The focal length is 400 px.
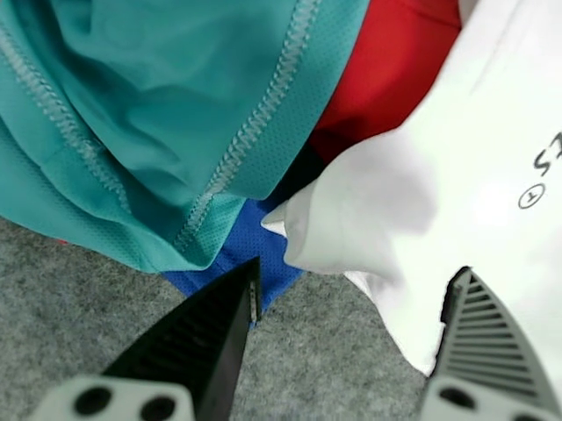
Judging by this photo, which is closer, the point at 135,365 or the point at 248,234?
the point at 135,365

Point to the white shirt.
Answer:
[421,192]

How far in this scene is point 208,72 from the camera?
112mm

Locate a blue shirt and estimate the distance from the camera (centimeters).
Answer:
(279,271), 15.4 centimeters

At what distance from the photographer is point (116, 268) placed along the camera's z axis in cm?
15.8

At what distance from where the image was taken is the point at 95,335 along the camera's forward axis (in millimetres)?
161

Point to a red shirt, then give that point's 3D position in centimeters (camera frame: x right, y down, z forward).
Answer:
[395,60], at (3.3, -4.0, 10.9)

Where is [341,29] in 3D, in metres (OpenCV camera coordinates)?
(0.017, -0.045, 0.103)

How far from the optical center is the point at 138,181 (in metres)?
0.134

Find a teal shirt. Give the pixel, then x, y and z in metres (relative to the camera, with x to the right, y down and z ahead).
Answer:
(159,104), at (-0.034, -0.030, 0.119)

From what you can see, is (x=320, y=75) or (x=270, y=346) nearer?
(x=320, y=75)

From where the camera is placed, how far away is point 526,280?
15.7cm

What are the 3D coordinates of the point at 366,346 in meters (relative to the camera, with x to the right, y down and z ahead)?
(0.038, 0.058, 0.165)

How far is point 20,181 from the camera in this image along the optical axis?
0.129 m

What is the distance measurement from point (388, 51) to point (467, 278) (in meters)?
0.067

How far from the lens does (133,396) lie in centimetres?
7.1

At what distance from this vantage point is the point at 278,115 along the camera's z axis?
10.9cm

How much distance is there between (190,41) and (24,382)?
15.1 centimetres

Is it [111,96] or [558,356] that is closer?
[111,96]

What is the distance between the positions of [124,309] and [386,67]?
13.0 centimetres

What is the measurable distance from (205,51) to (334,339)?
0.120 meters
